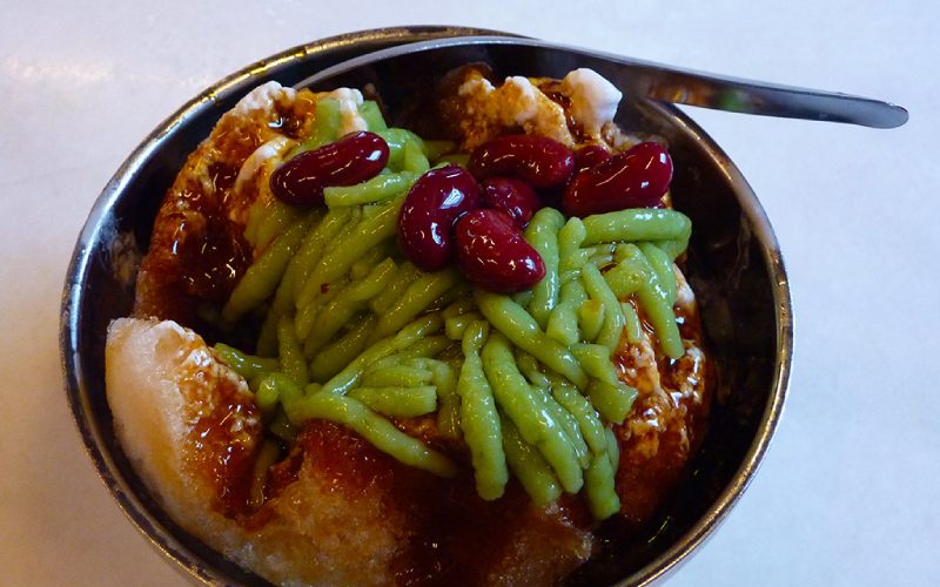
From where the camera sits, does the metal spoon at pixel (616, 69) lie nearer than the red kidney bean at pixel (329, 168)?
No
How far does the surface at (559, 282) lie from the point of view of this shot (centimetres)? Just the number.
18.9
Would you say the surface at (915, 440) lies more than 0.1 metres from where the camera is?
Yes
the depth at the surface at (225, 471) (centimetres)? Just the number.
18.5
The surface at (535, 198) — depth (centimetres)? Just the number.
20.0
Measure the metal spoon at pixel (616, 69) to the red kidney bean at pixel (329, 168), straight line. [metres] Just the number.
0.060
